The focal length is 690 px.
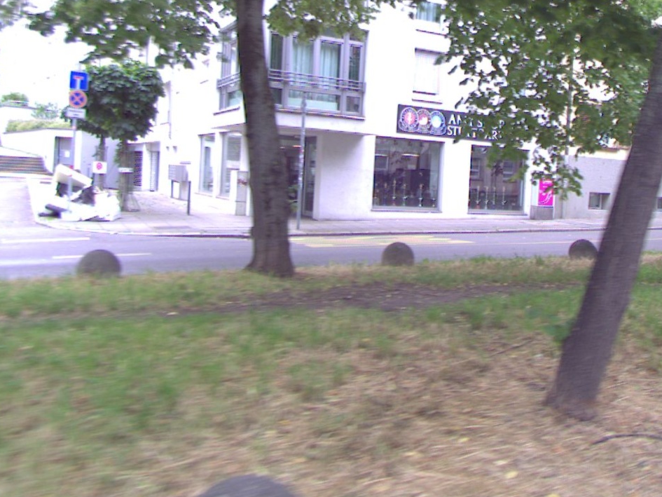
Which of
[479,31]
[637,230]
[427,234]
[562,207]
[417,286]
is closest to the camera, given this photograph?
[637,230]

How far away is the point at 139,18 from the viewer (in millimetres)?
7846

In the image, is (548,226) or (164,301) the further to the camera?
(548,226)

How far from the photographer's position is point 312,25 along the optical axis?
1341 cm

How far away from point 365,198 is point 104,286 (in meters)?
13.6

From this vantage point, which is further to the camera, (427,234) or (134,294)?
(427,234)

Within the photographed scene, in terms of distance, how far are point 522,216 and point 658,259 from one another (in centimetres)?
1126

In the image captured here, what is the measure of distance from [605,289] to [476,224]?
1527 cm

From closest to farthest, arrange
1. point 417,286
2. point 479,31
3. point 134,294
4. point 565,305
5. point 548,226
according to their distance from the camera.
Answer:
point 565,305 < point 134,294 < point 417,286 < point 479,31 < point 548,226

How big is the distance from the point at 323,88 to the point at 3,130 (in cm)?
3834

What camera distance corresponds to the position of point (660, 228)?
1851 cm

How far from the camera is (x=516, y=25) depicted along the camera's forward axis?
8341mm

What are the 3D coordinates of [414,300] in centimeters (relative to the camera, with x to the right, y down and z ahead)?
(83, 49, 680)

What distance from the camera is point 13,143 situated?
45.8m

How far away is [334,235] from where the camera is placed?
1518 centimetres

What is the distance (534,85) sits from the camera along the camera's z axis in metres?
8.62

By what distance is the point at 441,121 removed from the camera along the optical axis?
67.8 ft

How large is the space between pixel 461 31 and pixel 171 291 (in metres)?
4.56

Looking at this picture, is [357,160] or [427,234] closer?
[427,234]

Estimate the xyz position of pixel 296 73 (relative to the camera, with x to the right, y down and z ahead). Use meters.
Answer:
(-0.88, -4.45, 18.20)

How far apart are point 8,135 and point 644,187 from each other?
50.2 metres

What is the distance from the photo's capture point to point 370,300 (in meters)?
6.00

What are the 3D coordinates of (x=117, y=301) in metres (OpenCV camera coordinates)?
(-1.83, 0.43, 6.34)
